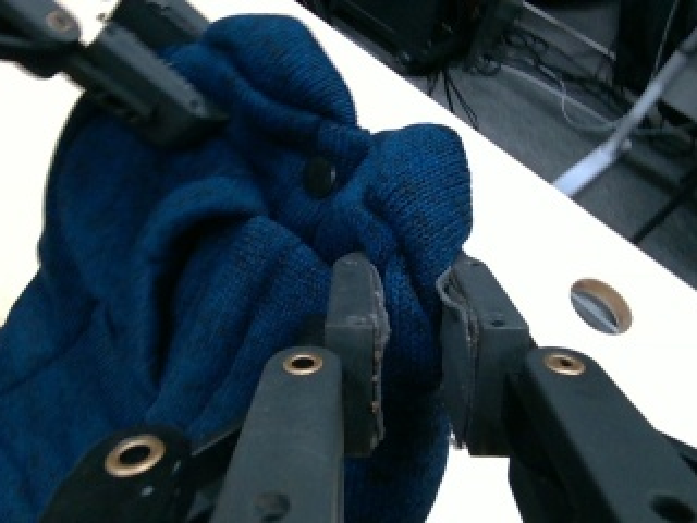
Input: How far away does pixel (547, 107) sit from the point where this was shot, in centimeters? No need to be exact. Just the number.
Output: 181
Input: Work out how far the small dark button at (319, 173) is from the fabric at (231, 251). Measure in centimeters. No need to be exact. Just the number.
Output: 3
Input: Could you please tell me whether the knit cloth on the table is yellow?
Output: No, the knit cloth is blue.
Input: what depth is pixel (552, 301) at
Measure in centimeters. No need to be exact. Just the number.
Output: 35
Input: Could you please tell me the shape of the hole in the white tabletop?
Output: The hole in the tabletop is round.
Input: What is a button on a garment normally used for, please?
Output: Fastening clothing
